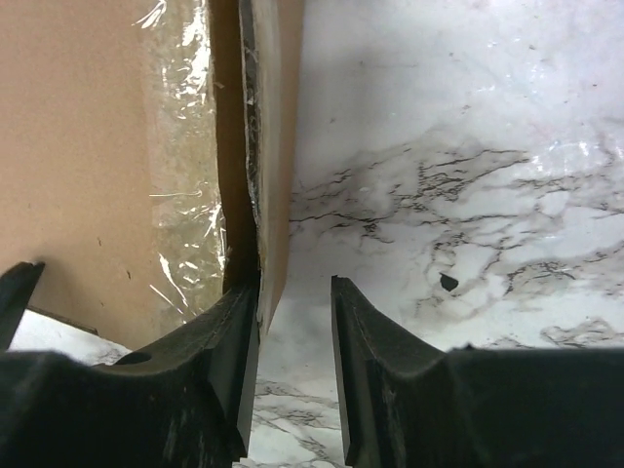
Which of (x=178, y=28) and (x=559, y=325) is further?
(x=559, y=325)

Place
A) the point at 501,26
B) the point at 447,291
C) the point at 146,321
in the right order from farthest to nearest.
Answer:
the point at 447,291, the point at 146,321, the point at 501,26

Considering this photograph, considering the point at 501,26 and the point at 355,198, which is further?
the point at 355,198

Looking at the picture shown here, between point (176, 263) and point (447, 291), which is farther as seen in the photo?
point (447, 291)

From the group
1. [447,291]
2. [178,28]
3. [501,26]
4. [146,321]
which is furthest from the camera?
[447,291]

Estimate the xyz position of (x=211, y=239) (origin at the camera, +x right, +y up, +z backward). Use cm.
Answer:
(-3.5, -0.1, -12.7)

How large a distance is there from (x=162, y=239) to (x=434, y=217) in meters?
0.108

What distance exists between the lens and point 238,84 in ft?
0.357

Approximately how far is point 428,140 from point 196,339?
11.2 centimetres

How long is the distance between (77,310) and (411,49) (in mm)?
169

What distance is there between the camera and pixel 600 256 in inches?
5.76

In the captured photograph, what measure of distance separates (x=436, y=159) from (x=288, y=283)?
0.097 metres

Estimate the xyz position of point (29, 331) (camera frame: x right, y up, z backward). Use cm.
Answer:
(-23.3, -7.7, -30.8)

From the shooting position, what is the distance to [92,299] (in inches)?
6.07

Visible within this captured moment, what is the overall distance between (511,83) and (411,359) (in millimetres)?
107

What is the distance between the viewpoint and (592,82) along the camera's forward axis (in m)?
0.124

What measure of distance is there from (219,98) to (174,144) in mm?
23

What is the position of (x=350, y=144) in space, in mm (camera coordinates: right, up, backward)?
(15, 38, -159)

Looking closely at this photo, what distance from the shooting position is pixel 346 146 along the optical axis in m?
0.160

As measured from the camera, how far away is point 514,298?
16.5 centimetres

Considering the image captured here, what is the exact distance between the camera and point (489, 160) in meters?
0.144

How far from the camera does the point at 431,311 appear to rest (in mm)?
181

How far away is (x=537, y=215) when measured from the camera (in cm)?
14.7
